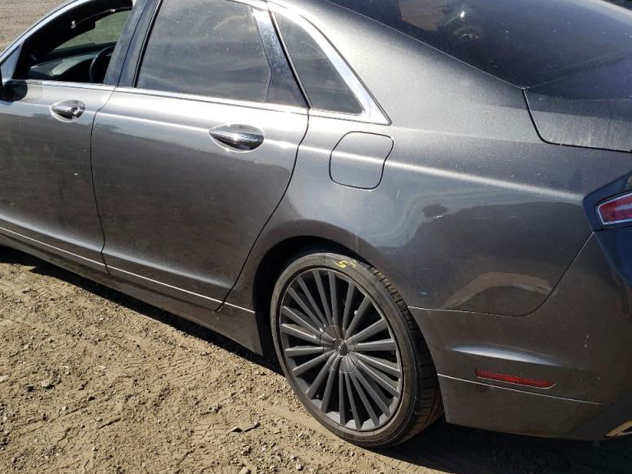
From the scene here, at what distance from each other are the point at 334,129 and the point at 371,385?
90 centimetres

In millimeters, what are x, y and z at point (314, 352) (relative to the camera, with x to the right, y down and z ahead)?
(-3, 422, 3100)

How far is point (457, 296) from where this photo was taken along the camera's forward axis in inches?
98.4

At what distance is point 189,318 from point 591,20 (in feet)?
6.82

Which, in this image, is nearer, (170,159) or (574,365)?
(574,365)

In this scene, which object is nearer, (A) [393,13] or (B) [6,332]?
(A) [393,13]

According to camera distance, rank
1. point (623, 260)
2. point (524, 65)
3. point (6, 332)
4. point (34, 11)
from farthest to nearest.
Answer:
point (34, 11)
point (6, 332)
point (524, 65)
point (623, 260)

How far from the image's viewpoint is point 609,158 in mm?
2261

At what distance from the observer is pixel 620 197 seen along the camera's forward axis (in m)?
2.22

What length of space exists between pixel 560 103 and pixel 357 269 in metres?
0.85

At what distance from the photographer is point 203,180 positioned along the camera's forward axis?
326 cm

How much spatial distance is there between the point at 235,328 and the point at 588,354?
5.07 feet

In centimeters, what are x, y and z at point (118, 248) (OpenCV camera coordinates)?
(-88, 5, 382)

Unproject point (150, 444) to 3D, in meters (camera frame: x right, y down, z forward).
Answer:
(-0.61, 0.77, 3.20)

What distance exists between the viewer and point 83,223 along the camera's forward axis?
3.99m

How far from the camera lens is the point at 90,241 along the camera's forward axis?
157 inches

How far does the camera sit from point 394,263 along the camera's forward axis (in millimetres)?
2628

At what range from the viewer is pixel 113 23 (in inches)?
168

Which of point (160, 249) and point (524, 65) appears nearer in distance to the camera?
point (524, 65)

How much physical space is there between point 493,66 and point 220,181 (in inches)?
44.9

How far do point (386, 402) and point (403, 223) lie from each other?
2.23 ft

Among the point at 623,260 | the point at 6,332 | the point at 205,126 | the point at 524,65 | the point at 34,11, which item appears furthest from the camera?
the point at 34,11

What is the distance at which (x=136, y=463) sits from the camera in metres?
3.09
